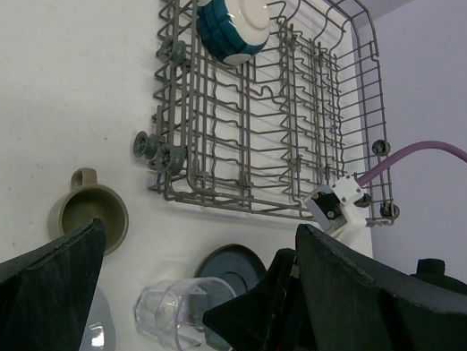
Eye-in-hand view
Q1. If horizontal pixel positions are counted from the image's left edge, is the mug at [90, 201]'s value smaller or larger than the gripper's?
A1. smaller

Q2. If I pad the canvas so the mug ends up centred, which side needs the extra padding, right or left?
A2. left

